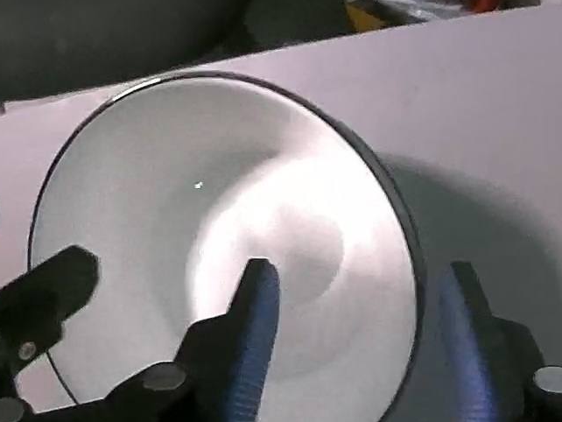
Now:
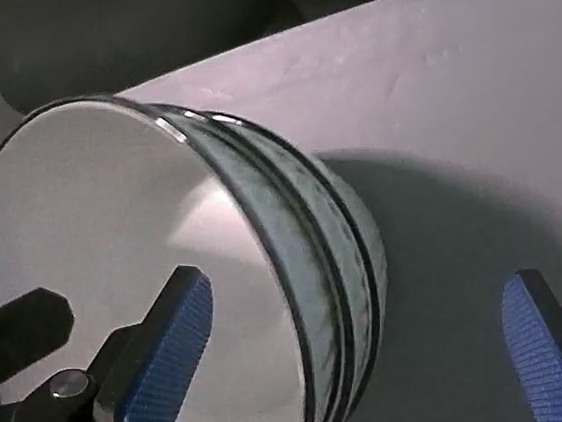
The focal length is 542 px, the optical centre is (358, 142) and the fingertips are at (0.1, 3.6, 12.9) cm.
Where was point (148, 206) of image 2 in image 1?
[202, 192]
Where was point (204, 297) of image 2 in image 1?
[275, 289]
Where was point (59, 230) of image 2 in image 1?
[115, 201]
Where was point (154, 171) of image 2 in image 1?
[219, 153]
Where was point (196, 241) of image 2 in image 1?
[239, 227]
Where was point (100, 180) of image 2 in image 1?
[168, 164]
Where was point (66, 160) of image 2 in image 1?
[145, 136]
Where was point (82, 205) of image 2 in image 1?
[145, 186]
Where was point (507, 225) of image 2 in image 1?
[495, 237]
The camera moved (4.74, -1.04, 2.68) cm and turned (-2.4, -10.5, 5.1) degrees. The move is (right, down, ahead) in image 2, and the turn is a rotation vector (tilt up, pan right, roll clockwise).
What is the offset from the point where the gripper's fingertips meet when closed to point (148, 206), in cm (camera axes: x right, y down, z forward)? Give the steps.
Same point in image 1: (202, 192)
Lens distortion: large, but it has little effect on this depth
Without the rotation = (202, 192) rotated by (2.4, 10.5, -5.1) degrees = (309, 177)
Shift in x = 309 - 148 = 161 px
Pixels from centre = 309 - 358 = -49 px
Depth = (focal length × move right - pixels from centre × move ahead) / shift = (542 × 4.74 - (-49) × 2.68) / 161 = (2569.08 - (-131.32)) / 161 = 2700.4 / 161 = 16.8 cm
Right of the camera ≈ -6.9 cm
Down from the camera ≈ 2.1 cm
From the fingertips = (right, down, depth) - fingertips = (-6.9, 2.1, 16.8) - (0.1, 3.6, 12.9) = (-7.0, -1.5, 3.9) cm
Between the fingers? no
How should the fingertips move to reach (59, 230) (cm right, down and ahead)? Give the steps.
Same point in image 1: (115, 201)
Lens distortion: too large to triangulate
Estimated depth ≈ 14.6 cm
Right of the camera ≈ -9.1 cm
Down from the camera ≈ 2.7 cm
From the fingertips = (right, down, depth) - fingertips = (-9.1, 2.7, 14.6) - (0.1, 3.6, 12.9) = (-9.2, -0.9, 1.7) cm
Between the fingers? no
